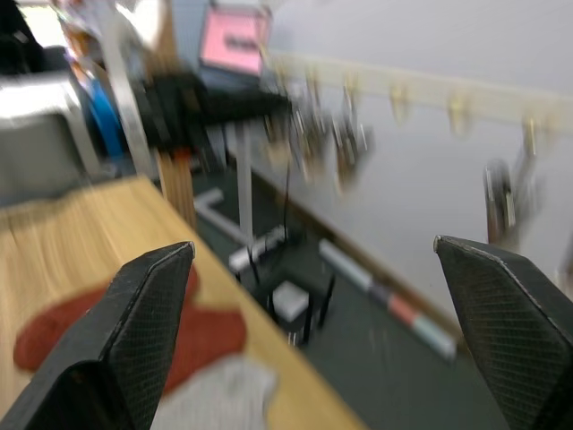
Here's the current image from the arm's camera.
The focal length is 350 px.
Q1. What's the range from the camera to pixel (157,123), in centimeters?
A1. Close to 20.2 cm.

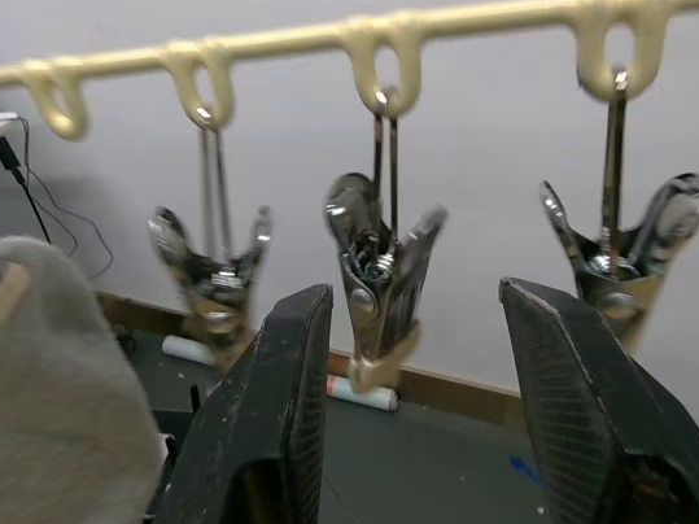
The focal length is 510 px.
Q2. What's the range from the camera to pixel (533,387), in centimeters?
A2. Close to 8.7 cm.

